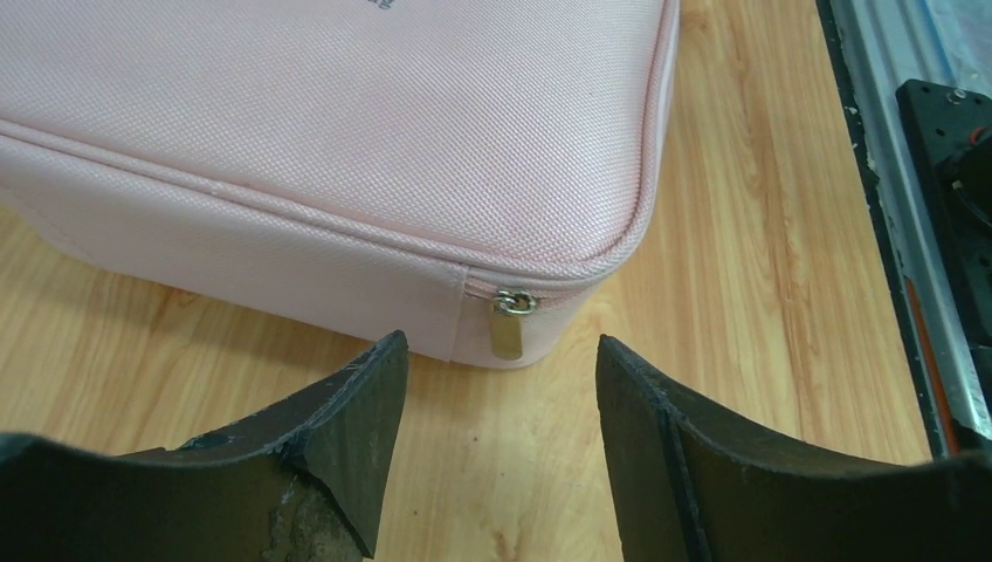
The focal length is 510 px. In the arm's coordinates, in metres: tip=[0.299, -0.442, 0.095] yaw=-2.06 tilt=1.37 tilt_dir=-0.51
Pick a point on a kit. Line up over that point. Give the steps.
Kit: at (351, 117)
Going straight down, the gripper lands at: (482, 411)
Error right in the picture: about -0.048 m
Error up in the picture: about 0.063 m
Picture right, in the arm's axes = (cos(yaw), sin(yaw)) = (cos(-2.06), sin(-2.06)) = (-0.470, -0.883)
Picture up, in the arm's axes = (-sin(yaw), cos(yaw)) = (0.883, -0.470)
Move = error right * picture right + error up * picture up = -0.048 * (-0.470, -0.883) + 0.063 * (0.883, -0.470) = (0.078, 0.013) m
Target = tip + move = (0.299, -0.442) + (0.078, 0.013) = (0.377, -0.429) m
Distance to move = sqrt(0.078^2 + 0.013^2) = 0.079 m
Lined up before the move (within 0.02 m)? 0.079 >= 0.02, so no
